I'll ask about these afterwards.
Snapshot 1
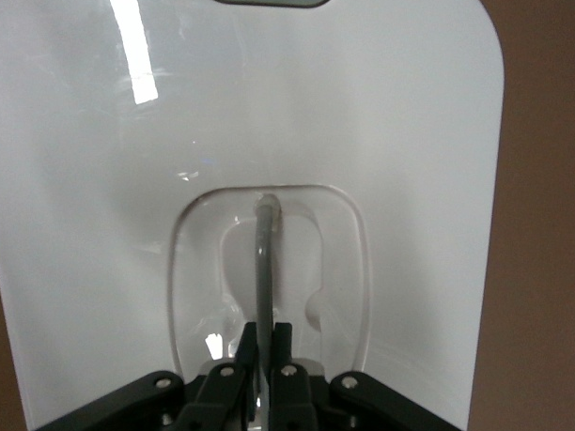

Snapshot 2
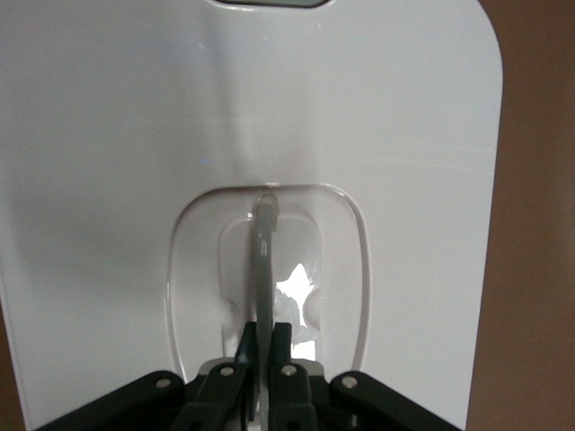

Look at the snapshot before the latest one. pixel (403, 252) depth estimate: 20.2 centimeters
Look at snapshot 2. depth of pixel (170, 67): 18.9 centimeters
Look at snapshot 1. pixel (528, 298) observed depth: 33.0 centimeters
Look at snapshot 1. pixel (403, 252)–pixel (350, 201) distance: 4.2 centimeters
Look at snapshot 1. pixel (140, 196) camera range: 17.8 centimeters
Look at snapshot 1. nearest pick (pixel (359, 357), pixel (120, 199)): Pixel (120, 199)
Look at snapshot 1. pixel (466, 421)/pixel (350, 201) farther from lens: Pixel (466, 421)
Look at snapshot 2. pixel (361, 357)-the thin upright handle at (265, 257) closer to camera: The thin upright handle at (265, 257)
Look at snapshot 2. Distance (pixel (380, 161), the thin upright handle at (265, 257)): 9.7 centimeters
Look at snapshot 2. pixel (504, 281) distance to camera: 40.4 centimeters
